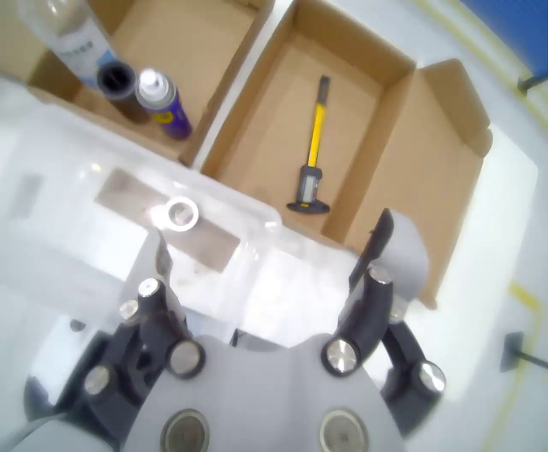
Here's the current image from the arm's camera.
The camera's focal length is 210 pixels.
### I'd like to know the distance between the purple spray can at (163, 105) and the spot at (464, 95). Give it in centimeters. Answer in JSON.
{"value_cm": 46.0}

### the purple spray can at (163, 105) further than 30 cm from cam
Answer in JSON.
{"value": false}

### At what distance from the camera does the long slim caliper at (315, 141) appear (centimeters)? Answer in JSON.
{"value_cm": 33.3}

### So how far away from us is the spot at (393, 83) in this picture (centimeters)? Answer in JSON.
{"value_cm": 34.6}

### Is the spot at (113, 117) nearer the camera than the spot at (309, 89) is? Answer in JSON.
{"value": true}

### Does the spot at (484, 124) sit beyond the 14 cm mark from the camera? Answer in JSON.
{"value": true}

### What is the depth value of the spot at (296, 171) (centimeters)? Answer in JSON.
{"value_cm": 34.0}

